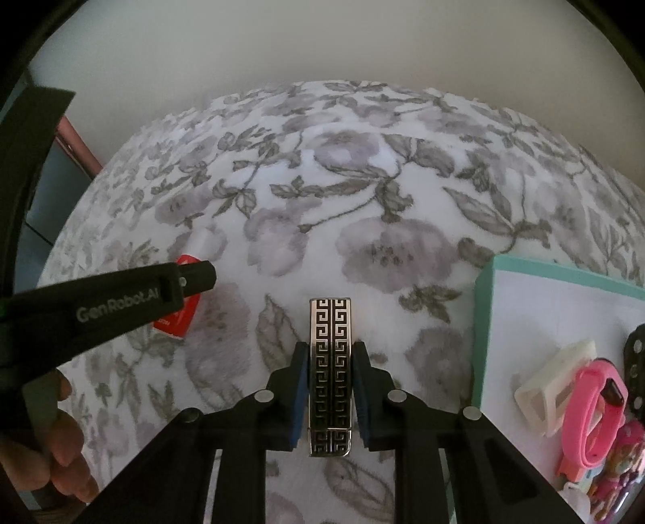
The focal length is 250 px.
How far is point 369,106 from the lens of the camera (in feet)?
0.767

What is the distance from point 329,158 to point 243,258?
0.358 feet

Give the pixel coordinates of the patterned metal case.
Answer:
[329,375]

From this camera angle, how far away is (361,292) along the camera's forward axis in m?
0.146

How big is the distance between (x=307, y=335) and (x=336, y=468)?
79mm

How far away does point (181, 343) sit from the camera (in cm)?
15.4

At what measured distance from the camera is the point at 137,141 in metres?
0.409

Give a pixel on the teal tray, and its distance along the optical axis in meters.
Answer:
(484, 306), 0.107 meters

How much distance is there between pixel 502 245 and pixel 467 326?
0.066 meters

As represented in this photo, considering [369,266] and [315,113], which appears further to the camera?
[315,113]

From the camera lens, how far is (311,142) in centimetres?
21.5

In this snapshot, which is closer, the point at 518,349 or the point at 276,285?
the point at 518,349

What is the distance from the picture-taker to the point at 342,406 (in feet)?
0.346

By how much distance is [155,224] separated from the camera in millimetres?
212

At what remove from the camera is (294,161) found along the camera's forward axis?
0.196 meters

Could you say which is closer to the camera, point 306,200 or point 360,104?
point 306,200

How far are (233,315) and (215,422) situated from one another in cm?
9.7

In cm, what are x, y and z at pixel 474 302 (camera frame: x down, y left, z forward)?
(1.1, -8.8, 12.9)

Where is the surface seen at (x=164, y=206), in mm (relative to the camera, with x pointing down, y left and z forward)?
(-83, 173, 213)
